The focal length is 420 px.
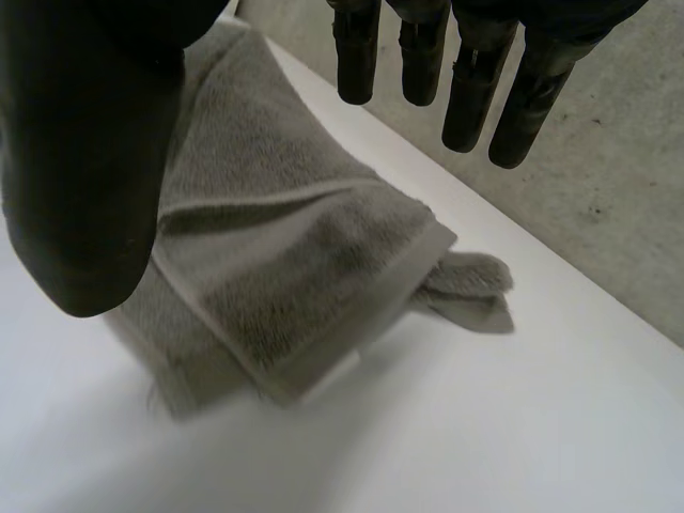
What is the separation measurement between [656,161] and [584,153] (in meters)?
0.080

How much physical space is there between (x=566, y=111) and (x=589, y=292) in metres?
0.241

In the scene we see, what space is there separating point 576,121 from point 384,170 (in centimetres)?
27.5

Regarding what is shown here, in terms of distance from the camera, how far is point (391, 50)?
69.1 cm

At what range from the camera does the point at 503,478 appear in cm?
20.6

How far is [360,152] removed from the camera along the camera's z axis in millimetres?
519

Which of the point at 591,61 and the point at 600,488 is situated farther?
the point at 591,61

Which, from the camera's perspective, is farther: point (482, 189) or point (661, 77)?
point (482, 189)

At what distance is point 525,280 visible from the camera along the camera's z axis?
0.440 metres

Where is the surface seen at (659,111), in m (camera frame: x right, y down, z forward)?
(0.386, -0.170, 0.501)

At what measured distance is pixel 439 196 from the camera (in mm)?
541

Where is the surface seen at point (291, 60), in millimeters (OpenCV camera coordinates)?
(-87, -358, 780)

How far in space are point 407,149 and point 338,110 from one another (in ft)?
0.402

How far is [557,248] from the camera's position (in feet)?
1.948

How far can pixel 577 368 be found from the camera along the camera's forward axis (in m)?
0.333

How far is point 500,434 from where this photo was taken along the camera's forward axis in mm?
228

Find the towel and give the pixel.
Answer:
(289, 257)

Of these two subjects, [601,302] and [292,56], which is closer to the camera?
[601,302]
